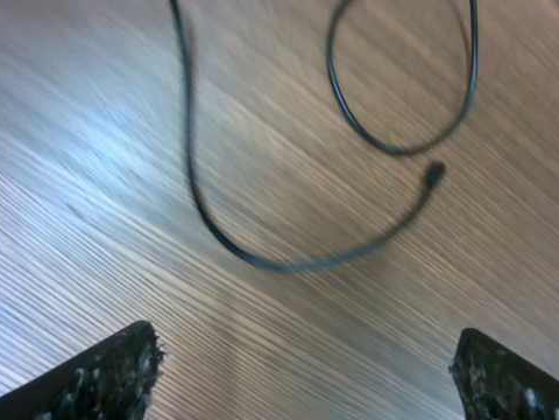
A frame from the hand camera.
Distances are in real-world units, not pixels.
The distance of point column 30, row 92 from point column 296, row 25 is about 130 mm.
Checking point column 480, row 392 against point column 57, row 320, the one with less depth is point column 480, row 392.
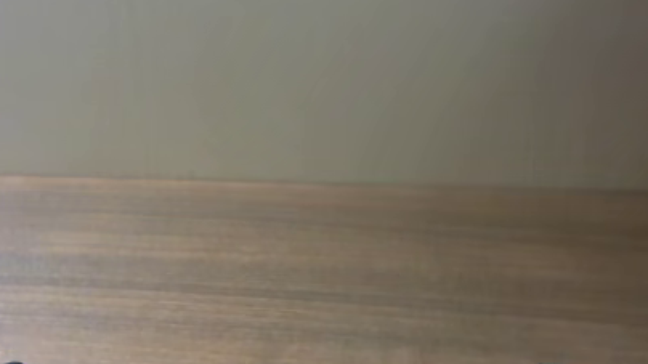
The distance of point column 257, row 60 from point column 199, row 199 is about 168 mm.
Checking point column 624, row 292 against point column 502, row 72, the one with less depth is point column 624, row 292.
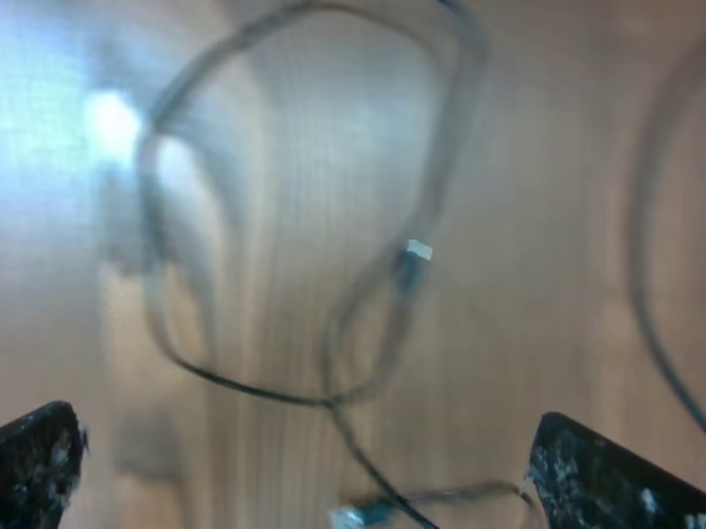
The distance of point column 536, row 203 from point column 406, row 368 is about 113 mm.
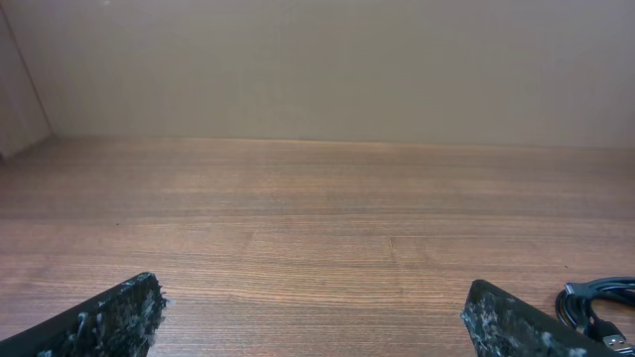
The distance of point column 608, row 67 from point column 298, row 231 is about 592 mm.
